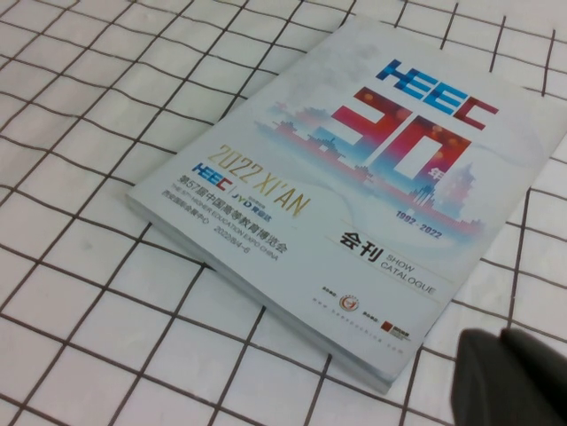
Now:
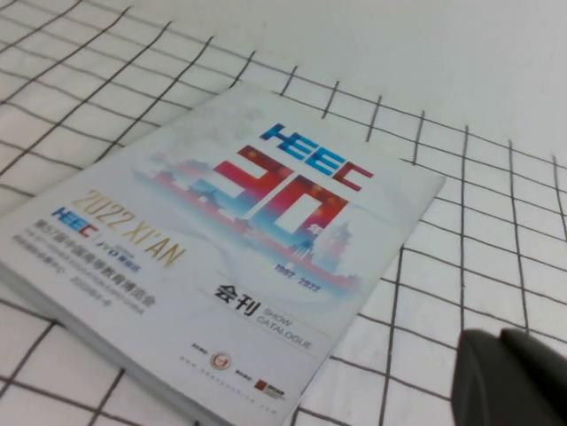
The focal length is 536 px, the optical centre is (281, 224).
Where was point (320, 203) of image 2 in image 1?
[440, 145]
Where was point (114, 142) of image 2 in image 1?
[237, 94]
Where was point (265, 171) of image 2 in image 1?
[382, 114]
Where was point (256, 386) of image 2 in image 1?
[382, 327]
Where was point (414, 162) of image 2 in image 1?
[543, 92]
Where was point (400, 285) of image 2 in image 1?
[525, 229]
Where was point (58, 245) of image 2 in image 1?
[200, 198]
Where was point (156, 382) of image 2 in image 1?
[293, 322]
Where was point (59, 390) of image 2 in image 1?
[213, 327]
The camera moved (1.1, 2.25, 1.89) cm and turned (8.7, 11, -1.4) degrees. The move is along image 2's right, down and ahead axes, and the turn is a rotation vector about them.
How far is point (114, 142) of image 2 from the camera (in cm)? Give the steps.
In image 1: (237, 94)
Lens distortion: small
Corrected for the turn = (237, 94) rotated by (-8.7, -11, 1.4) degrees = (135, 173)
Shift in y = 173 - 142 = 31 px
Pixels from centre = 173 - 224 = -51 px
Depth = (focal length * move down - pixels from centre * move ahead) / shift = (536 * 2.25 - (-51) * 1.89) / 31 = (1206 - (-96.39)) / 31 = 1302.39 / 31 = 42.0 cm
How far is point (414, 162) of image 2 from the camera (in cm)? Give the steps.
In image 1: (543, 92)
Lens distortion: small
Corrected for the turn = (543, 92) rotated by (-8.7, -11, 1.4) degrees = (422, 187)
Shift in y = 187 - 162 = 25 px
Pixels from centre = 187 - 224 = -37 px
Depth = (focal length * move down - pixels from centre * move ahead) / shift = (536 * 2.25 - (-37) * 1.89) / 25 = (1206 - (-69.93)) / 25 = 1275.93 / 25 = 51.0 cm
